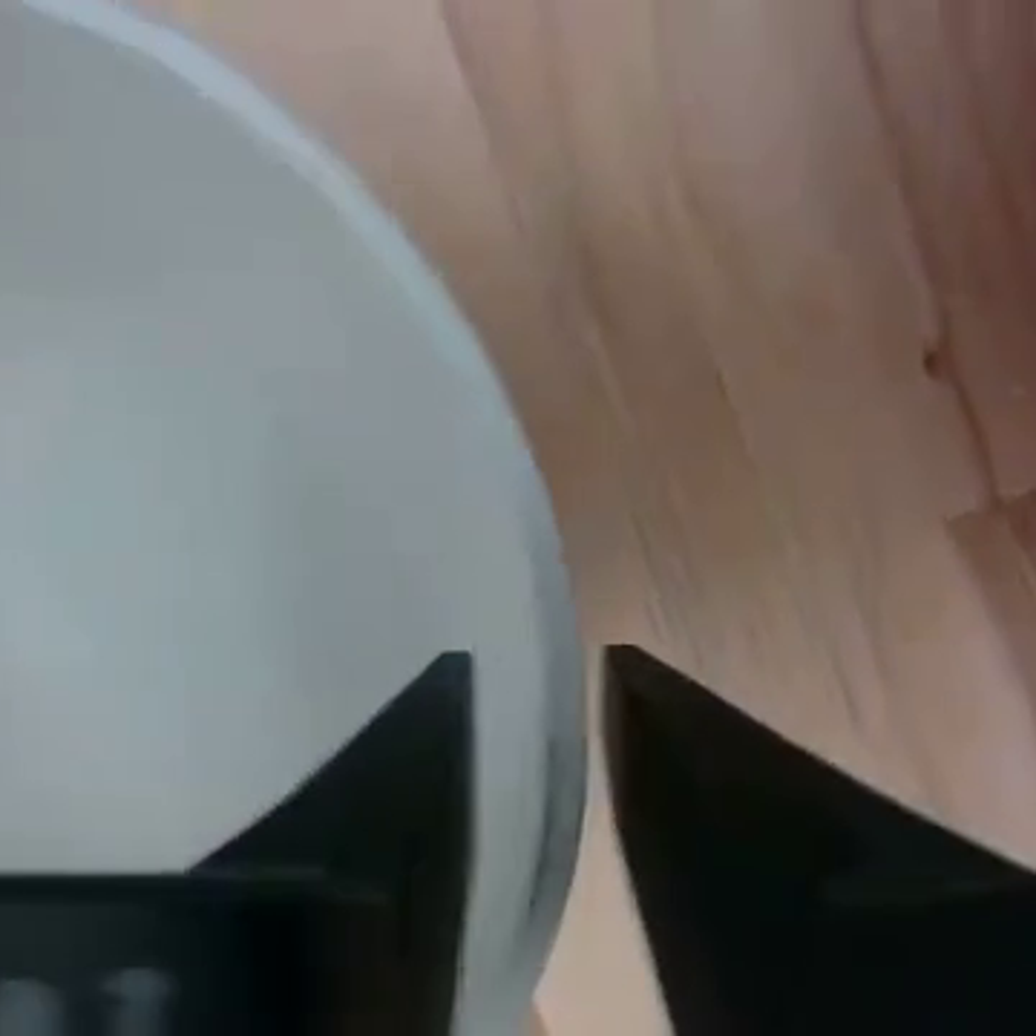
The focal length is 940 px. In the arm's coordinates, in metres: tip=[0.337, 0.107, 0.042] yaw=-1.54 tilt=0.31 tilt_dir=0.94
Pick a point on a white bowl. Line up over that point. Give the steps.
White bowl: at (30, 493)
Where the gripper would land: (578, 595)
Offset right in the image ≈ -0.086 m
Offset up in the image ≈ 0.018 m
Image right, in the arm's axes = (cos(yaw), sin(yaw)) = (cos(-1.54), sin(-1.54)) = (0.031, -1.000)
Image up, in the arm's axes = (-sin(yaw), cos(yaw)) = (1.000, 0.031)
Move = offset right * image right + offset up * image up = -0.086 * (0.031, -1.000) + 0.018 * (1.000, 0.031) = (0.015, 0.087) m
New position = tip + move = (0.337, 0.107) + (0.015, 0.087) = (0.352, 0.194) m
Length of the move = sqrt(0.015^2 + 0.087^2) = 0.088 m
Lined up before moving (within 0.02 m)? 0.088 >= 0.02, so no
